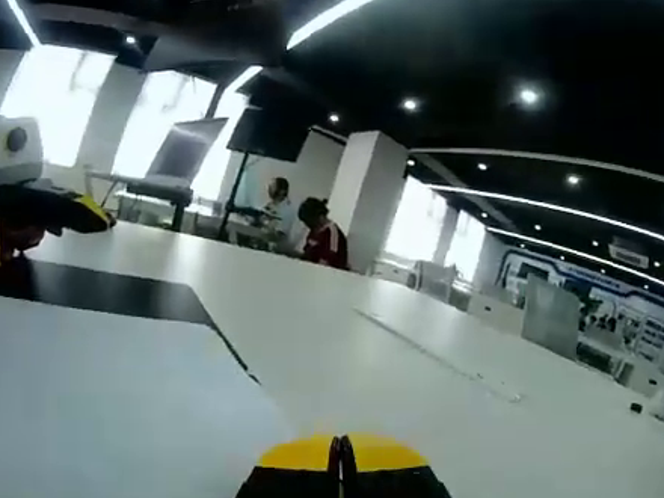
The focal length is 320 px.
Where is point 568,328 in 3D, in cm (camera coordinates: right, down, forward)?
(127.0, 38.5, 132.8)

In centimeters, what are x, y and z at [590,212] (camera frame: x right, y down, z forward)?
(417.3, -75.7, 390.6)

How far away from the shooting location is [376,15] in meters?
2.283

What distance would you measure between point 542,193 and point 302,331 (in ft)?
17.564

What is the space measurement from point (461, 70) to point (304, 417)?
11.060 feet

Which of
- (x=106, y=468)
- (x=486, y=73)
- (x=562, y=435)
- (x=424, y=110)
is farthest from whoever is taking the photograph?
(x=424, y=110)

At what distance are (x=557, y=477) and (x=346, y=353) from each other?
0.695 ft

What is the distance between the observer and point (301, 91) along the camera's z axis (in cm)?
403.3

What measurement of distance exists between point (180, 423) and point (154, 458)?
0.028m

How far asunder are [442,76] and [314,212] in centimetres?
205.5

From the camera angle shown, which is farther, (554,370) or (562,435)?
(554,370)

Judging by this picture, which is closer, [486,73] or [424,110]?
[486,73]

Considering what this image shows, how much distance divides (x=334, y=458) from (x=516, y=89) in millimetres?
3470

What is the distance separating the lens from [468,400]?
0.788 ft

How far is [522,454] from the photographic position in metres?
0.159

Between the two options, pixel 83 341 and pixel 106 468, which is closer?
pixel 106 468

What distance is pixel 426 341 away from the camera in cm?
41.2

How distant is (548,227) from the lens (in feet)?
17.321

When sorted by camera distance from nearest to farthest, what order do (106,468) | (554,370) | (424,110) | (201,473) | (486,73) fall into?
(106,468) < (201,473) < (554,370) < (486,73) < (424,110)

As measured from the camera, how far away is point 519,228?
221.99 inches

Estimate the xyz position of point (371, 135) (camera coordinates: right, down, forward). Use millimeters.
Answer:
(575, -1695, 4478)

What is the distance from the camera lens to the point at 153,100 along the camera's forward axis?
3656mm

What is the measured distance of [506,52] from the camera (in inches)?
82.62
